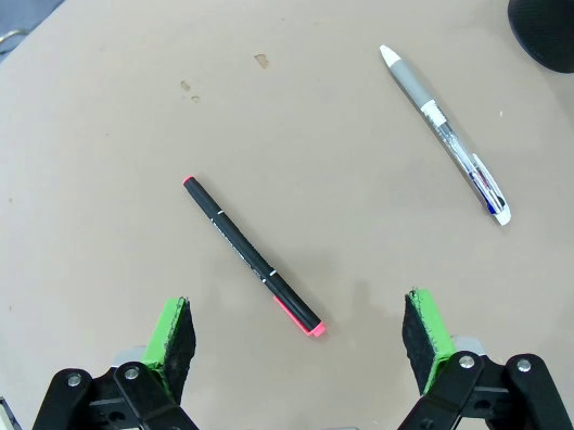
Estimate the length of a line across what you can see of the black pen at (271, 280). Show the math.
True size ≈ 13.2 cm
Opposite edges: (184, 181), (320, 335)
Size in the image = √((320 − 184)² + (335 − 181)²) = 205 px
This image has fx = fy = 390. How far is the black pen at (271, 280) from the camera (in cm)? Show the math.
Distance = focal length × true size ÷ size in the image = 390 × 13.2 ÷ 205 = 25.1 cm
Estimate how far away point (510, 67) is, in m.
0.239
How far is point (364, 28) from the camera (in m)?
0.258
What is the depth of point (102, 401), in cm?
9.0
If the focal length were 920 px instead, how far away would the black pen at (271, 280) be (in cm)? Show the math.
Distance = focal length × true size ÷ size in the image = 920 × 13.2 ÷ 205 = 59.2 cm
